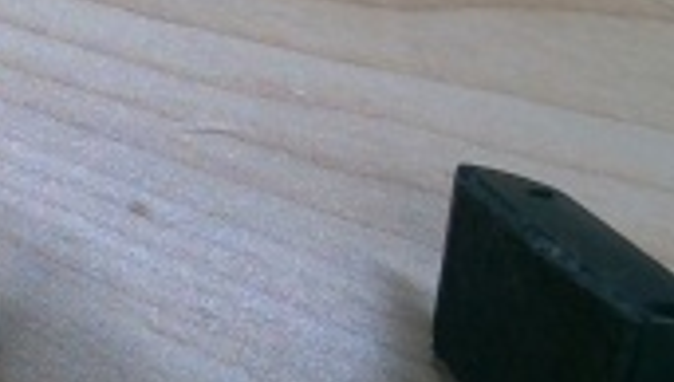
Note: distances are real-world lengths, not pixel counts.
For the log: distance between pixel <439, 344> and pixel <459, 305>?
Looks like 0.016 meters.
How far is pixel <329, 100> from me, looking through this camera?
It's roughly 0.131 meters from the lens.
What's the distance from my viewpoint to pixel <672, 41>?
0.149 meters.
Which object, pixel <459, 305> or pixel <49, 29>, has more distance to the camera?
I'd go with pixel <49, 29>.
